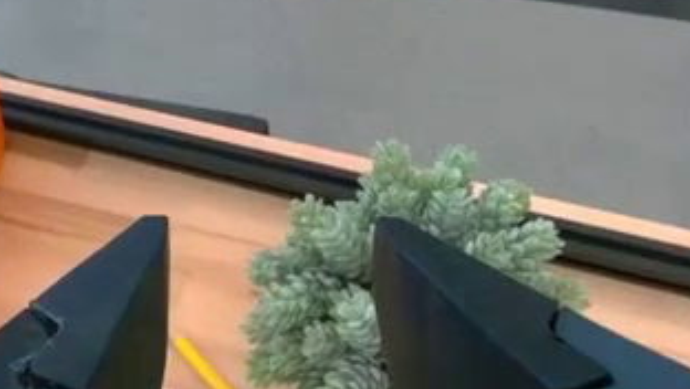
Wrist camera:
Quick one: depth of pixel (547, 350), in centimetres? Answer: Pixel (547, 350) sits about 7.3 cm away.
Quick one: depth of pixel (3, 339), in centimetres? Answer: Pixel (3, 339) sits about 6.4 cm away.
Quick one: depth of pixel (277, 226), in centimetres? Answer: Pixel (277, 226) sits about 44.6 cm away.
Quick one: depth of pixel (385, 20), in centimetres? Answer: Pixel (385, 20) sits about 159.9 cm away.
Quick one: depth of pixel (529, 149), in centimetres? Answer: Pixel (529, 149) sits about 144.0 cm away.
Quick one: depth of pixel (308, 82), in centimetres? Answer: Pixel (308, 82) sits about 151.6 cm away.
